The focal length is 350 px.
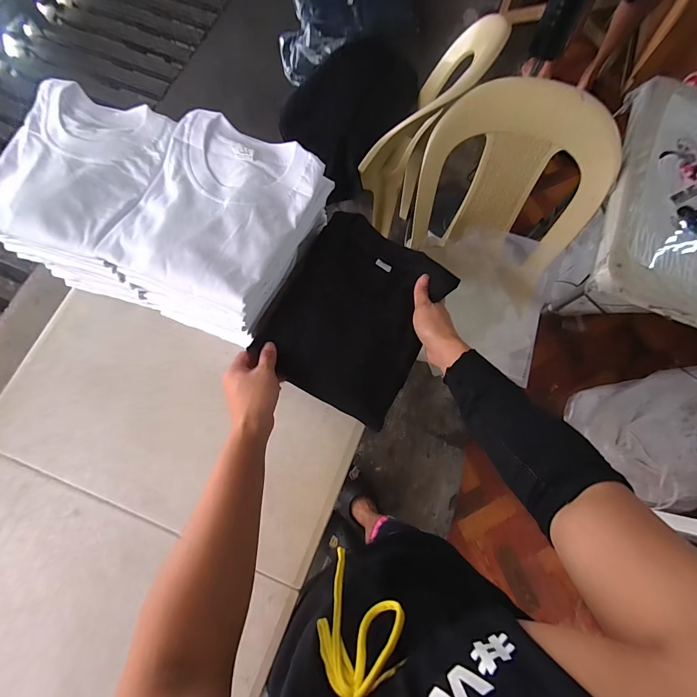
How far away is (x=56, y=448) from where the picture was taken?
0.571 meters

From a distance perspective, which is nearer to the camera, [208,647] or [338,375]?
[208,647]

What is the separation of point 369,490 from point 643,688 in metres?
1.215

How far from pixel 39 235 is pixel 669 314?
42.92 inches

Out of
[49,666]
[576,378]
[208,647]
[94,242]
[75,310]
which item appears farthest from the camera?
[576,378]

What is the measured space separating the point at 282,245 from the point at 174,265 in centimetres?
13.9

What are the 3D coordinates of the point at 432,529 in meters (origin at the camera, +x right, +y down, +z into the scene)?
(0.311, 0.671, 1.282)

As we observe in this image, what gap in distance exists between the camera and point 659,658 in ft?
0.574

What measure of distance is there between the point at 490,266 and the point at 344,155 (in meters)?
0.557

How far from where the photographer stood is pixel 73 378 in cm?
59.1

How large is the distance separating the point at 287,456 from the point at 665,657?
48.5 centimetres

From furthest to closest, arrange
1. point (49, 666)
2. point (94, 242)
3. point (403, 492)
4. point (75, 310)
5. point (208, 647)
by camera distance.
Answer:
point (403, 492)
point (75, 310)
point (49, 666)
point (94, 242)
point (208, 647)

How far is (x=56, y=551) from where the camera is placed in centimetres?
54.7

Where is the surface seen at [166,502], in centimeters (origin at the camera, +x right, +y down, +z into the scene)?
(-30.6, 25.9, 58.3)

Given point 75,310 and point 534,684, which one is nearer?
point 534,684

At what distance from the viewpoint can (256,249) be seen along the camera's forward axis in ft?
1.476

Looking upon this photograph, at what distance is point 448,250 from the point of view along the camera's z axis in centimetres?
109.4

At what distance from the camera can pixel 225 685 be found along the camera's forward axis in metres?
0.283

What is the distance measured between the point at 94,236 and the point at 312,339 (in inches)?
12.15

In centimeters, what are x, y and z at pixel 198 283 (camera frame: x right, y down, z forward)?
(-18.4, -7.9, 42.4)

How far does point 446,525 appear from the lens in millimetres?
1281

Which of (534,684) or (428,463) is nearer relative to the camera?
(534,684)

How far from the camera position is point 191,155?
1.599ft
